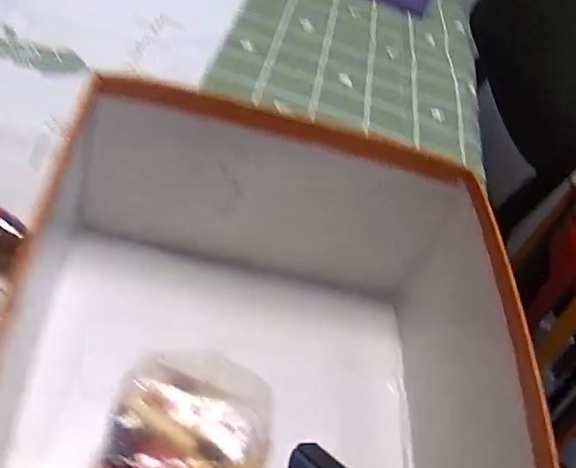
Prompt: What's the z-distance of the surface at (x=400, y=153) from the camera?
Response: Close to 0.352 m.

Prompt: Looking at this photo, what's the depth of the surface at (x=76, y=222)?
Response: Roughly 0.359 m from the viewpoint.

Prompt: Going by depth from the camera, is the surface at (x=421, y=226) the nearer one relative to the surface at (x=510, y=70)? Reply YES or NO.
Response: YES

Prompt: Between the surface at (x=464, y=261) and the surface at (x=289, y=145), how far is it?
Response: I'd say 0.109 m.

